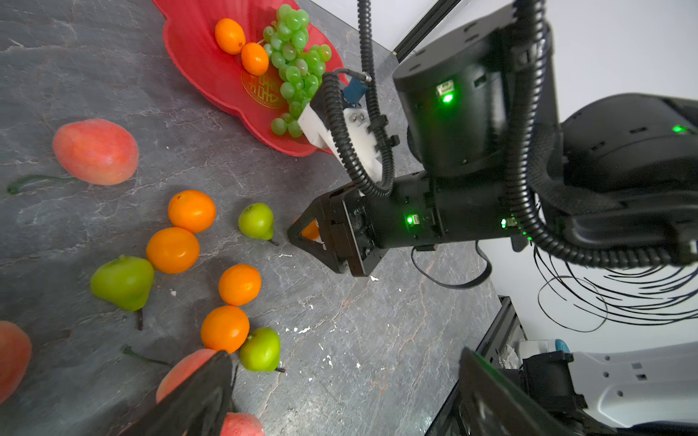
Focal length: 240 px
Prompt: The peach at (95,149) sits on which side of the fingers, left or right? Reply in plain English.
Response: Horizontally, the peach at (95,149) is offset from the gripper to the left.

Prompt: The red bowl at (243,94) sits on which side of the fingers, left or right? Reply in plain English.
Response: Horizontally, the red bowl is offset from the gripper to the left.

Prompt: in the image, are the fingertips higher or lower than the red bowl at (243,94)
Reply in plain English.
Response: The fingertips are lower in the image.

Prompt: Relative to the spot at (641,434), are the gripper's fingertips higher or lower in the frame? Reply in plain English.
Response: The gripper's fingertips are higher in the frame.

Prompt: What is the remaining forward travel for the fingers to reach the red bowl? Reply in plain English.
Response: Looking down the gripper's axis, the fingertips are behind the red bowl by 10.6 in.

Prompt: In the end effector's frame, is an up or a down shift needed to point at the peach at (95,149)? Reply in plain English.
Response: In the end effector's frame, the vertical direction toward the peach at (95,149) is up.

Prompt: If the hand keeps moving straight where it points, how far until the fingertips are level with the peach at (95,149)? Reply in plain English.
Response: The gripper's remaining advance to be level with the peach at (95,149) is 3.9 in.

